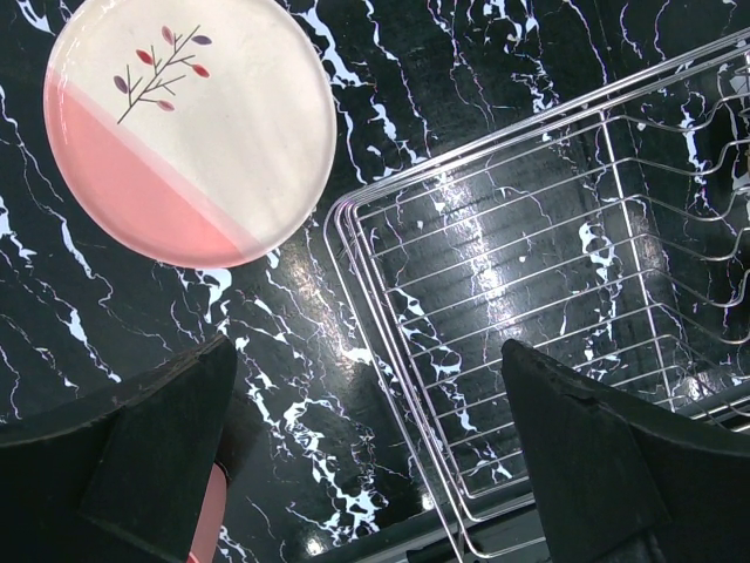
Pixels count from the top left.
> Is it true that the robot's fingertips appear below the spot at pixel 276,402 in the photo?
No.
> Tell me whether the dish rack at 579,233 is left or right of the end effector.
That's right.
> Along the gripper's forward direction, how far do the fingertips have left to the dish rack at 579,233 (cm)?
Approximately 19.5 centimetres.
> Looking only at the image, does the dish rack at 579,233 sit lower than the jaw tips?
No.
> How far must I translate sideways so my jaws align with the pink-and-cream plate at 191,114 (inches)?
It's 5.4 inches left.
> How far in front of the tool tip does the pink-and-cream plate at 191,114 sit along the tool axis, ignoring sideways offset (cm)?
23.0 centimetres more.
